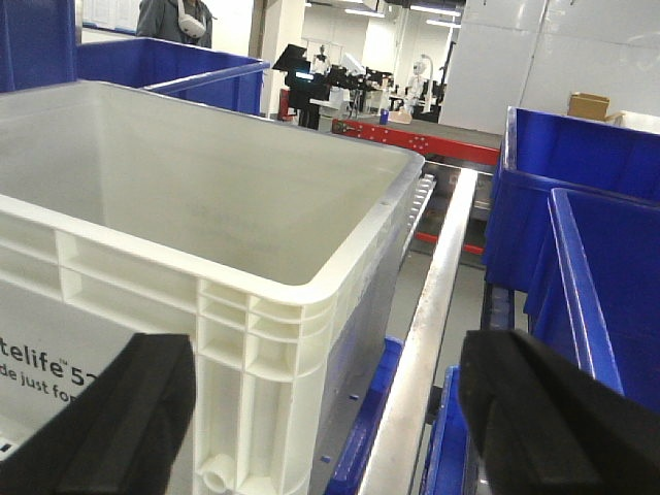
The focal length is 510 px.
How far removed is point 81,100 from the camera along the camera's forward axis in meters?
0.574

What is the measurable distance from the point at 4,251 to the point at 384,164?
326 millimetres

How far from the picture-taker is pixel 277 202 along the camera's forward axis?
1.856 ft

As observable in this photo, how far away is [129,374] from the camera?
0.095 metres

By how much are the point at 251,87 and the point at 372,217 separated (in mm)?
1074

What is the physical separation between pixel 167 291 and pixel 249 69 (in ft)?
3.585

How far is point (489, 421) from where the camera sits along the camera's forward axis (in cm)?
9.7

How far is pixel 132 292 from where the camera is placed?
269 mm

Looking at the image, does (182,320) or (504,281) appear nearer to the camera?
(182,320)

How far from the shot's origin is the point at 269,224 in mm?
577

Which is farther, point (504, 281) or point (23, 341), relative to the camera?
point (504, 281)

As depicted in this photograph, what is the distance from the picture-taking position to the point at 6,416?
374 mm

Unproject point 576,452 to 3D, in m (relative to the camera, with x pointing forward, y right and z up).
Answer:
(0.078, 0.038, -0.033)

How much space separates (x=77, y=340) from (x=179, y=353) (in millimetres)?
237

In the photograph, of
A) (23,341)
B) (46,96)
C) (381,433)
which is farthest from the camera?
(46,96)

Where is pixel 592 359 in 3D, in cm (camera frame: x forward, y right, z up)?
(30.2, 15.5, -7.5)

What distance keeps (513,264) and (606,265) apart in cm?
12.3

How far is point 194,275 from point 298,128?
1.050ft

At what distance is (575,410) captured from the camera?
0.084 m

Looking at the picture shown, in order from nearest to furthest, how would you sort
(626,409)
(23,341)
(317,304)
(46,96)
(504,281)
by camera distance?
(626,409)
(317,304)
(23,341)
(46,96)
(504,281)

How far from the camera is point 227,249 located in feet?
1.991

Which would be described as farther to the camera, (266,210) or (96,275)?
(266,210)

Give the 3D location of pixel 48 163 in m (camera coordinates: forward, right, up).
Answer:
(0.539, -0.295, 0.073)
